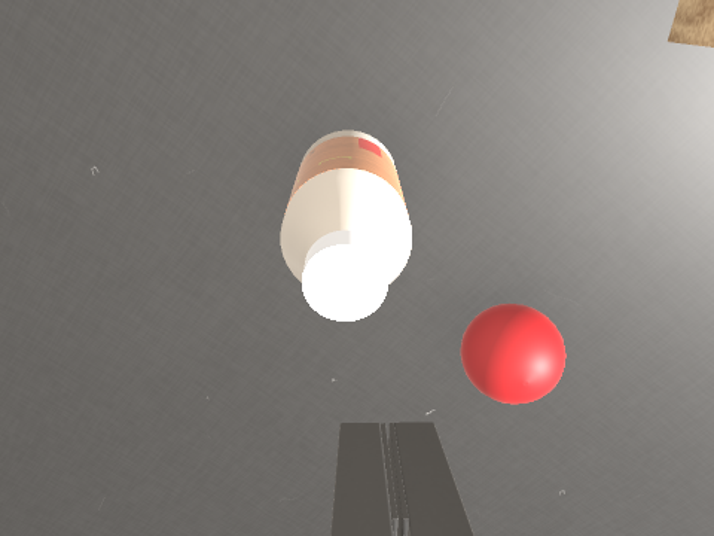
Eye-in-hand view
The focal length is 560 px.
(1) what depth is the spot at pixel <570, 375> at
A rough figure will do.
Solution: Approximately 37 cm.
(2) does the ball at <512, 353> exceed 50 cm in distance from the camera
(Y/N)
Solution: N
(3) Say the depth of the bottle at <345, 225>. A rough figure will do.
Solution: 20 cm or so.
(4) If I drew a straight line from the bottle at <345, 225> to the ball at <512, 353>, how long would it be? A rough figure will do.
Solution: Approximately 14 cm.
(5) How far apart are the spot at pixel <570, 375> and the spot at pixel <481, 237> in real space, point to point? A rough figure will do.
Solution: Just about 12 cm.
